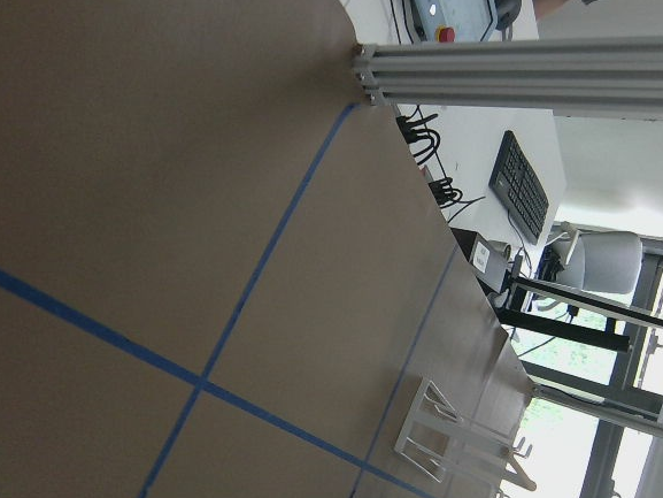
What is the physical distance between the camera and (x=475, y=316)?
40.85 inches

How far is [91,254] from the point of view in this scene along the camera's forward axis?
41.0 centimetres

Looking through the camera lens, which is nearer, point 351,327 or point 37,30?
point 37,30

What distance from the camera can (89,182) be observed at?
1.314 ft

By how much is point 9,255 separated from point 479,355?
0.91m

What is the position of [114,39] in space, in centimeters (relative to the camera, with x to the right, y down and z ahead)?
(-16.3, -15.7, 40.1)

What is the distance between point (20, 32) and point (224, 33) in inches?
6.99

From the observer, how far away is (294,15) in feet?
1.78

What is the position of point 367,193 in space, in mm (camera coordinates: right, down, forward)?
(46, -71, 690)

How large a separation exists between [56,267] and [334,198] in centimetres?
33.1

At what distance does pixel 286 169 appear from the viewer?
1.860ft

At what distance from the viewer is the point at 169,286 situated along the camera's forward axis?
470 millimetres

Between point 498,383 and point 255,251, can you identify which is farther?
point 498,383

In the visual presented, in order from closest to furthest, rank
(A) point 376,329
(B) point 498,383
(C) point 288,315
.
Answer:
(C) point 288,315 → (A) point 376,329 → (B) point 498,383

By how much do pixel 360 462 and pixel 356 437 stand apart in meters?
0.04

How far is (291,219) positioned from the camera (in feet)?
1.91

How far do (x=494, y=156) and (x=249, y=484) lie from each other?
3.084ft

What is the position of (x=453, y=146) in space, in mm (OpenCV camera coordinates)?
(245, -206, 1081)

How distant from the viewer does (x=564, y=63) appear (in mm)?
472

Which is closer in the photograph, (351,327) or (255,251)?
(255,251)

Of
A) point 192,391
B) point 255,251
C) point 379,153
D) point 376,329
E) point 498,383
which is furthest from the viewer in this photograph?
point 498,383

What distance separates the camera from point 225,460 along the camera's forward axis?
552 mm

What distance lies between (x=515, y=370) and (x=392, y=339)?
2.029ft
